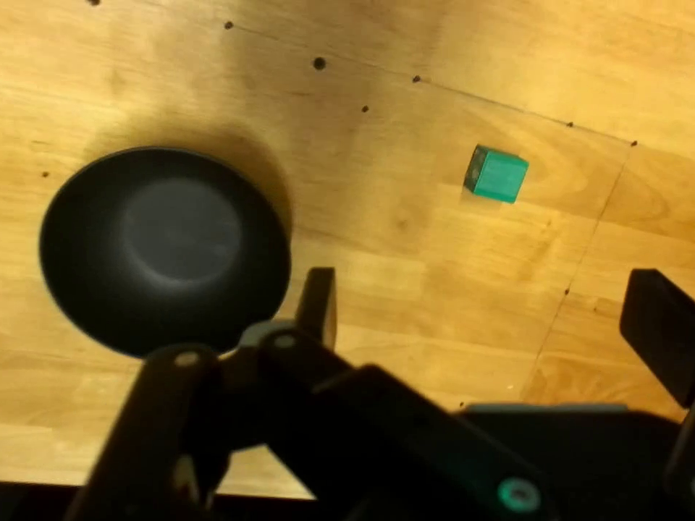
Do you know how wide the green cube is?
4.7 centimetres.

Please determine how far apart the green cube @ x=502, y=176 and the black bowl @ x=181, y=235 are.
26.7 centimetres.

